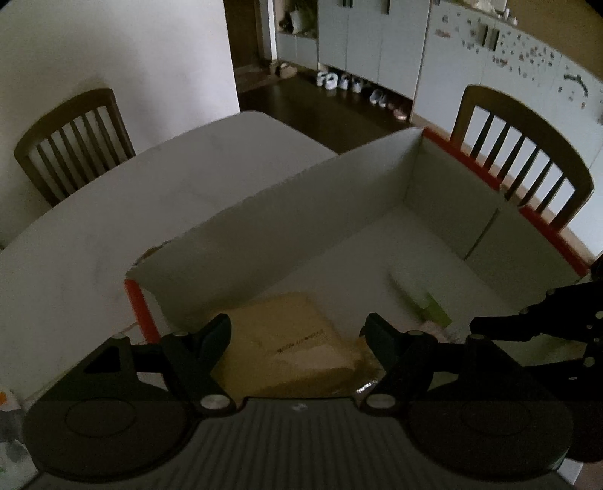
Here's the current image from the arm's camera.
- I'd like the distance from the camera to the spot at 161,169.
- 0.348 m
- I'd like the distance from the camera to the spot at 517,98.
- 1.004 m
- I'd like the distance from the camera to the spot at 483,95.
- 0.542 m
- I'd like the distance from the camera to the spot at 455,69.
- 1.214 m
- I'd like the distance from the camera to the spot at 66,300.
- 0.232 m
